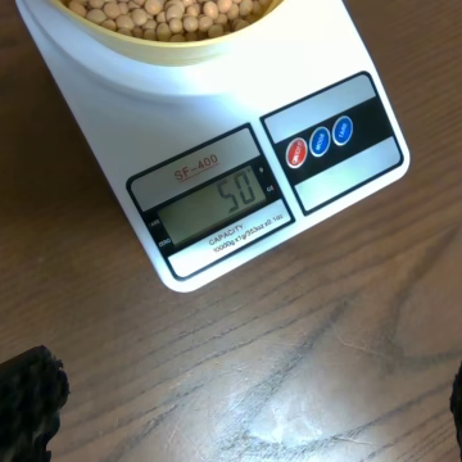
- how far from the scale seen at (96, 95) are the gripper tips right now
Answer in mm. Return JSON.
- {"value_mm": 155}
